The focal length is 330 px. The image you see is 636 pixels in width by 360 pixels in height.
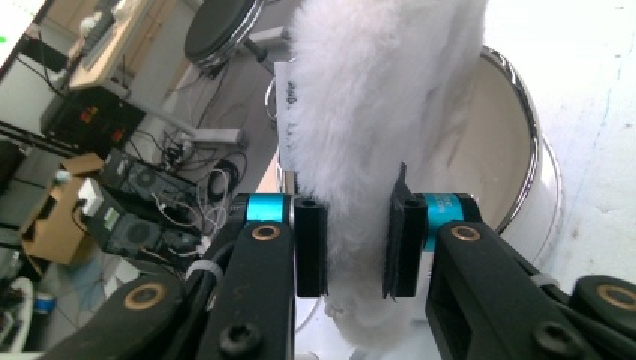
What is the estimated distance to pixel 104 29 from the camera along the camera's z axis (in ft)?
3.670

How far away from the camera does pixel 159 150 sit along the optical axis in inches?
77.77

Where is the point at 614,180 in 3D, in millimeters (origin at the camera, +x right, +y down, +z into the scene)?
(165, 0, 180)

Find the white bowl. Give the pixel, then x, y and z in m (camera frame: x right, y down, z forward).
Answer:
(518,150), at (0.092, -0.014, 0.149)

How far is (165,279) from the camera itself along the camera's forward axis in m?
0.062

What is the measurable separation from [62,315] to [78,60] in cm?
164.2

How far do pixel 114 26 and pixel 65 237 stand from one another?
1444mm

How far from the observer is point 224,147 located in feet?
5.268

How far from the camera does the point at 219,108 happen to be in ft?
5.841

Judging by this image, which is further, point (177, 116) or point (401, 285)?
point (177, 116)

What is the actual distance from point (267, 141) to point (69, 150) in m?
1.734

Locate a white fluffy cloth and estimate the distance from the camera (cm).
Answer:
(375, 90), 8.5 cm

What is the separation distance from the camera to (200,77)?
2072 mm

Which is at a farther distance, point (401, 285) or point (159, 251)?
point (159, 251)

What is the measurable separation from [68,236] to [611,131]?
95.38 inches

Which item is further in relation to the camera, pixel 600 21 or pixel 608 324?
pixel 600 21

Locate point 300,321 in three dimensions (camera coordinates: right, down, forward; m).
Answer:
(-0.013, 0.107, 0.246)

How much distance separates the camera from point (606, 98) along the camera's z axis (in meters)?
0.197

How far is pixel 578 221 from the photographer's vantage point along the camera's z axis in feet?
0.600
